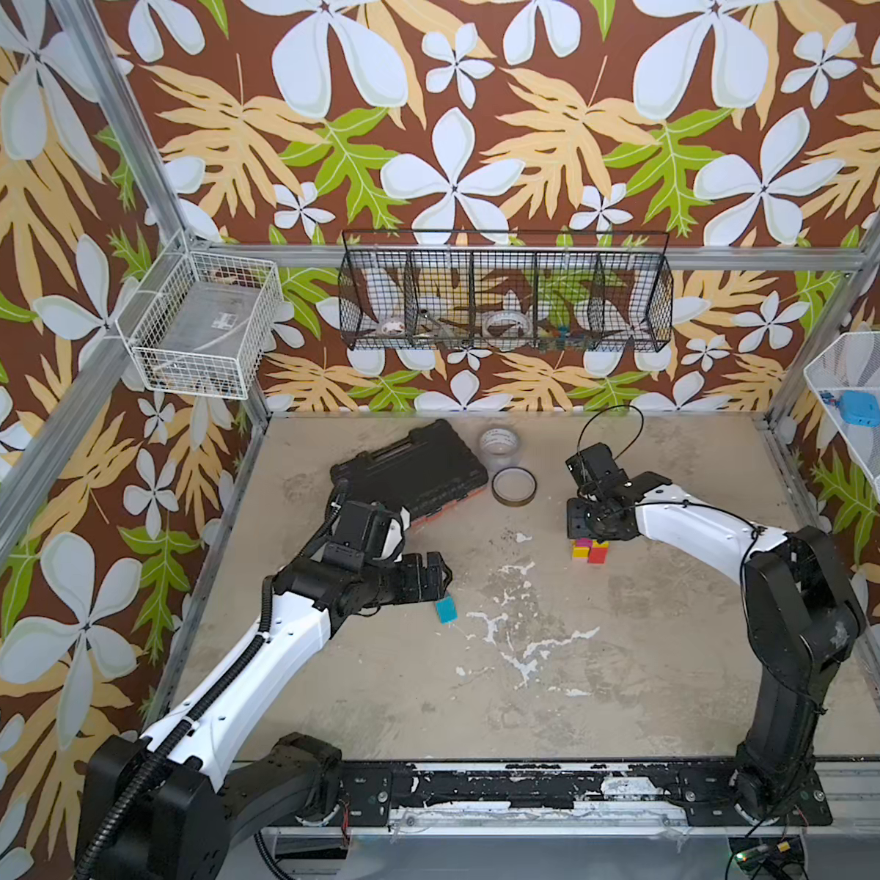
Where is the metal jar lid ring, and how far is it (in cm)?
(510, 482), 110.5 cm
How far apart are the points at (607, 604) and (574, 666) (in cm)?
12.5
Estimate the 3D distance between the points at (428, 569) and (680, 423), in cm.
75.3
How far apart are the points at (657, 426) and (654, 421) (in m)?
0.023
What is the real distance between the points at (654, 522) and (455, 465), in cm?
50.6
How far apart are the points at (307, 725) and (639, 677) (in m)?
0.525
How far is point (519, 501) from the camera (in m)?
1.079
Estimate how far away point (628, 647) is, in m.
0.896
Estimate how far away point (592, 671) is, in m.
0.870
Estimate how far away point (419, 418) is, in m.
1.271
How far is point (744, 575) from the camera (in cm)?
51.9
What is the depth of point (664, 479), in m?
0.698
